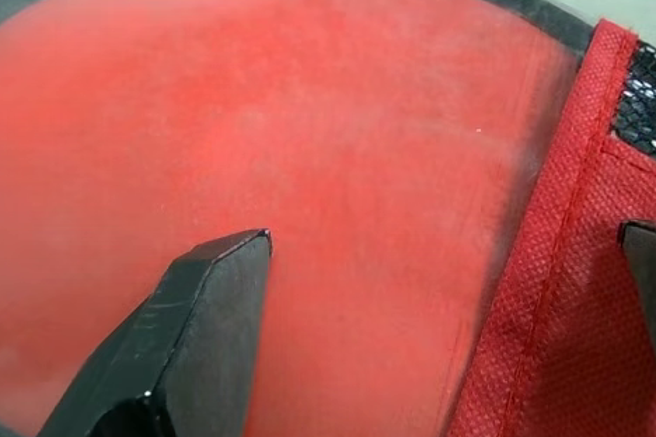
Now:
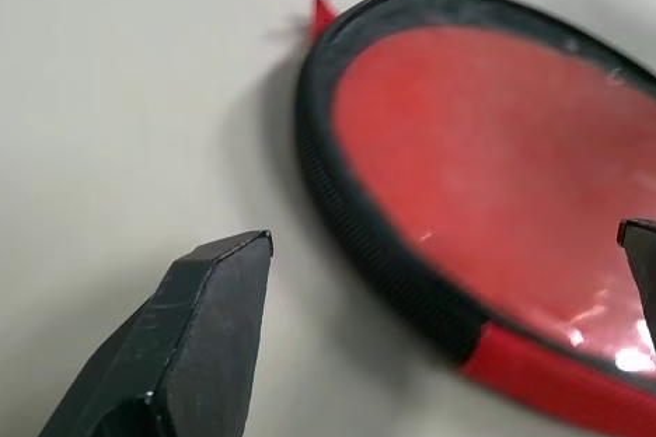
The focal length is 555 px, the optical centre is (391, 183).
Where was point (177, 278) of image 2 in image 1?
on the gripper
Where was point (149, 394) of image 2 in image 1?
on the gripper
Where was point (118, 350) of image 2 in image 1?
on the gripper
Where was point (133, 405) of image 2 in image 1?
on the gripper
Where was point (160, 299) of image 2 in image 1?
on the gripper
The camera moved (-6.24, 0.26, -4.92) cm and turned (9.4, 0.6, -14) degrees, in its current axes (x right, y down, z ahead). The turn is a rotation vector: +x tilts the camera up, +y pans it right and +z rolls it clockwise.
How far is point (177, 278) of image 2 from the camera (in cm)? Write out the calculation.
Match in image 1: it moves with the camera, so can't triangulate
Depth by eye ≈ 7.5 cm
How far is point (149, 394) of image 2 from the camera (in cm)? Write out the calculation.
Match in image 1: it moves with the camera, so can't triangulate
Depth by eye ≈ 5.8 cm
